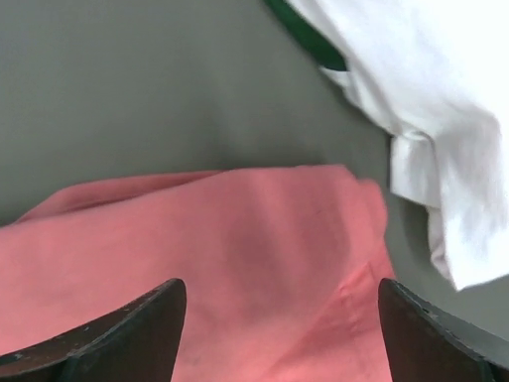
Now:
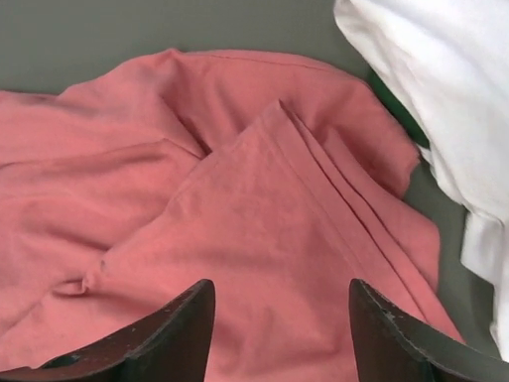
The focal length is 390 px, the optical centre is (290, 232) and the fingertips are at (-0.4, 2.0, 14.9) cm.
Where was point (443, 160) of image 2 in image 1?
[368, 77]
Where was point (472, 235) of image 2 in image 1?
[400, 161]
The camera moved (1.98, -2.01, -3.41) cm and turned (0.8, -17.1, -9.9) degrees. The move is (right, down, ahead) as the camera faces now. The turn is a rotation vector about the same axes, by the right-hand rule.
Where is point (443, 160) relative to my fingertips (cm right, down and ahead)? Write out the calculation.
Same point in image 1: (368, 77)
Lens distortion: small
Without the rotation = (368, 77) rotated by (-0.8, 17.1, 9.9) degrees = (529, 93)
Parallax in x = 529 - 443 = 86 px
Pixels from centre = 529 - 290 = 239 px
Depth = (focal length * move right - pixels from centre * move ahead) / parallax = (390 * 1.98 - 239 * (-3.41)) / 86 = (772.2 - (-814.99)) / 86 = 1587.19 / 86 = 18.5 cm
Right of the camera = (x - centre x) * depth / focal length = (443 - 290) * 18.5 / 390 = 7.3 cm
Down from the camera = (y - centre y) * depth / focal length = (160 - 232) * 18.5 / 390 = -3.4 cm
From the fingertips = (right, down, depth) - fingertips = (7.3, -3.4, 18.5) - (-0.4, 2.0, 14.9) = (7.7, -5.4, 3.6) cm
Would closing now pinch that exact spot? no
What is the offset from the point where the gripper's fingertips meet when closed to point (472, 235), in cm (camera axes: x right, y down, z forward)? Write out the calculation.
Same point in image 1: (400, 161)
Lens distortion: small
Without the rotation = (400, 161) rotated by (-0.8, 17.1, 9.9) degrees = (553, 190)
Parallax in x = 553 - 472 = 81 px
Pixels from centre = 553 - 290 = 263 px
Depth = (focal length * move right - pixels from centre * move ahead) / parallax = (390 * 1.98 - 263 * (-3.41)) / 81 = (772.2 - (-896.83)) / 81 = 1669.03 / 81 = 20.6 cm
Right of the camera = (x - centre x) * depth / focal length = (472 - 290) * 20.6 / 390 = 9.6 cm
Down from the camera = (y - centre y) * depth / focal length = (235 - 232) * 20.6 / 390 = 0.2 cm
From the fingertips = (right, down, depth) - fingertips = (9.6, 0.2, 20.6) - (-0.4, 2.0, 14.9) = (10.0, -1.8, 5.7) cm
Would closing now pinch that exact spot? no
